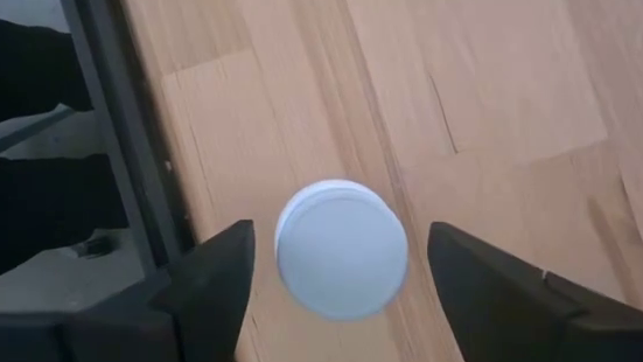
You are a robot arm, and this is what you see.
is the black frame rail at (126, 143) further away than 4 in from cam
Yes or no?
yes
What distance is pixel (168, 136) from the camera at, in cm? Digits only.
17.1
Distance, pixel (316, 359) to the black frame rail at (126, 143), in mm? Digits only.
130
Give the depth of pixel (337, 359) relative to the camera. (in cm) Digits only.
17.0
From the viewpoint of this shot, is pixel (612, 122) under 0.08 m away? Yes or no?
no
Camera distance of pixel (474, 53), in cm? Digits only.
17.1
